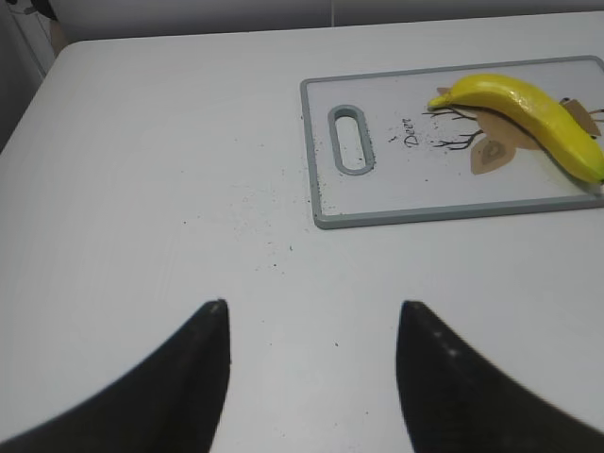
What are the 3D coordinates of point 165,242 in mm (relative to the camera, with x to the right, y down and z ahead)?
(-128, 27, 425)

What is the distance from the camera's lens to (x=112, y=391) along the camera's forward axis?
0.077m

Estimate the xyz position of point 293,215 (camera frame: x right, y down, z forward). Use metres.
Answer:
(-0.011, 0.003, 0.439)

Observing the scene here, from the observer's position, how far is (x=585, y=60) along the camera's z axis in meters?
0.565

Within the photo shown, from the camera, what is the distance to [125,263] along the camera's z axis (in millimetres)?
412

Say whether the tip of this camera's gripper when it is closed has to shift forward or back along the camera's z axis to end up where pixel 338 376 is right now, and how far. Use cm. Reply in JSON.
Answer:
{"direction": "forward", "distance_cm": 22.0}

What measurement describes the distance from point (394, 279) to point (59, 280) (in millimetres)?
287

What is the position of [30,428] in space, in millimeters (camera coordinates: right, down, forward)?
(-192, 152, 326)

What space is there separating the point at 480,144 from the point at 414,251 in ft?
0.499

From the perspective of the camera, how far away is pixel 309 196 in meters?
0.453

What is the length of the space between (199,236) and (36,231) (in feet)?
0.513

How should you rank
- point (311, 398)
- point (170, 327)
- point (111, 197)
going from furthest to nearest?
point (111, 197)
point (170, 327)
point (311, 398)

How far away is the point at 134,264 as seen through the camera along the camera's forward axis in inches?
16.17

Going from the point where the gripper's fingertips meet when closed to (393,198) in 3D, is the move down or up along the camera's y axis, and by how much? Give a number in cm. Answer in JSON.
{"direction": "up", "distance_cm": 4.6}

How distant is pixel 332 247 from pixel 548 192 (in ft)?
0.682

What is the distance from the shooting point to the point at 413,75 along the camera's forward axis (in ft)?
1.845

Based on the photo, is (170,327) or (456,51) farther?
(456,51)

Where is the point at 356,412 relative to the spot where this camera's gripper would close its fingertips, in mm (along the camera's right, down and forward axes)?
(33, 107, 203)

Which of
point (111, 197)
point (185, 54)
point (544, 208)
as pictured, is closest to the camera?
point (544, 208)

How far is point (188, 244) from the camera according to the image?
0.422 m

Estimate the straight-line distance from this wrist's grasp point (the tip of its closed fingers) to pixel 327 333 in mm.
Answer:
249

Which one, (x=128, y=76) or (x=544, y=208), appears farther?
(x=128, y=76)

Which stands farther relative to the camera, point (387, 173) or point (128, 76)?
point (128, 76)

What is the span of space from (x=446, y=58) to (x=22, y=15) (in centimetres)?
58.1

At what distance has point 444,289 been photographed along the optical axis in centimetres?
38.1

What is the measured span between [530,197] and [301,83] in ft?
0.949

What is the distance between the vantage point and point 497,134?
0.487m
